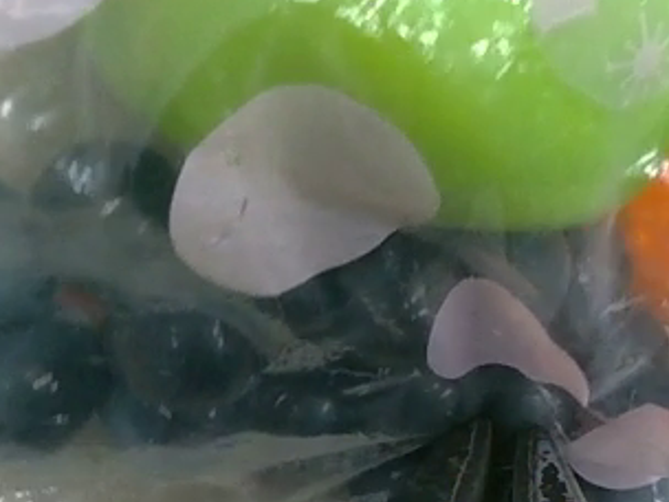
Operator: What's the depth to the surface at column 637, row 7? I need it in cm. Answer in a sentence.
Robot: The depth is 8.8 cm.
Operator: What's the depth to the surface at column 75, row 417? I need it in cm. Answer in a sentence.
Robot: The depth is 13.4 cm.
Operator: What's the depth to the surface at column 588, row 276? I need it in cm. Answer in a sentence.
Robot: The depth is 11.9 cm.
